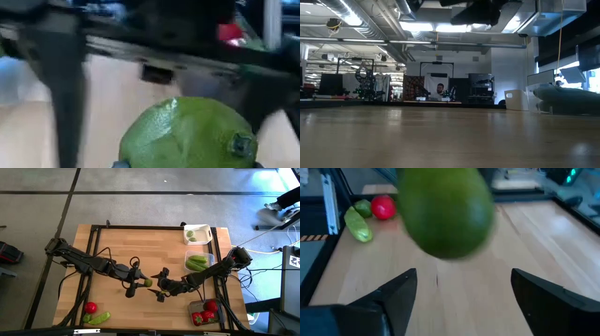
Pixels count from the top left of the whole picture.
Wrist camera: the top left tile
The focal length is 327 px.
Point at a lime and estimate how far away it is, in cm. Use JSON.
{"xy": [187, 166], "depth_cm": 9.1}
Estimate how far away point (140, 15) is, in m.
0.157
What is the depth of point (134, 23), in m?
0.157
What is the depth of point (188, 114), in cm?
9.8
